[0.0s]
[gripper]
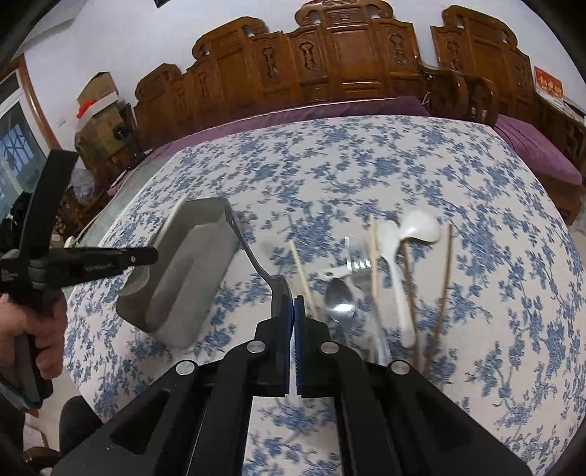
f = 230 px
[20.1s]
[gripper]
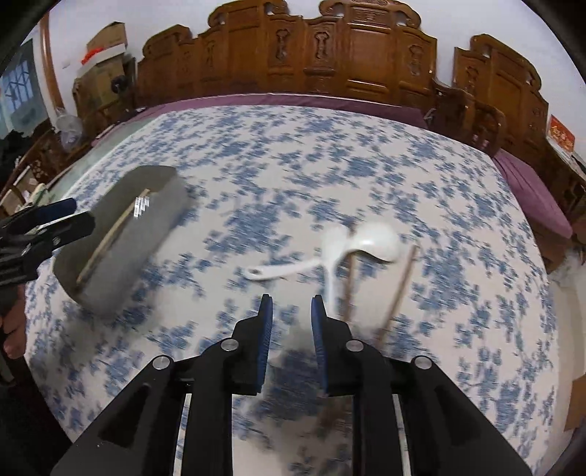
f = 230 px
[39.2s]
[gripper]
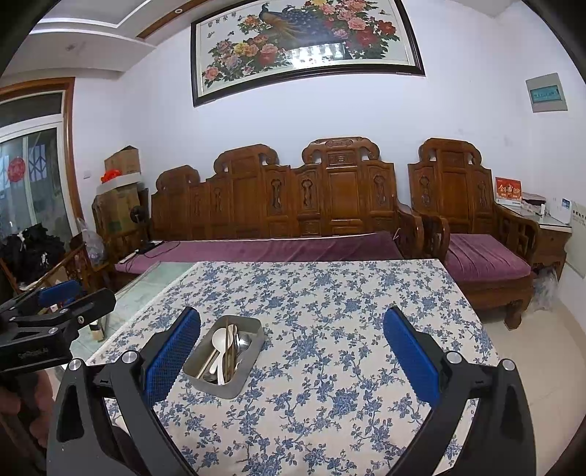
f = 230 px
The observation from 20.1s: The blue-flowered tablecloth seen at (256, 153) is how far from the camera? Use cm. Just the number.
35.8
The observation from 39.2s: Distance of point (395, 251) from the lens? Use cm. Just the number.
111.8
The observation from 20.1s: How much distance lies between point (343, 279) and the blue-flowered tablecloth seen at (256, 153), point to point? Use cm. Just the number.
26.5
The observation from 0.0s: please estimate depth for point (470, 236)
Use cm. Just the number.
22.0
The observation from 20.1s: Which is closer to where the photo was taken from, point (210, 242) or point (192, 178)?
point (210, 242)
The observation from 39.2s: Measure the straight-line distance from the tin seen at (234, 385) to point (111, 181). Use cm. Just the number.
210.0
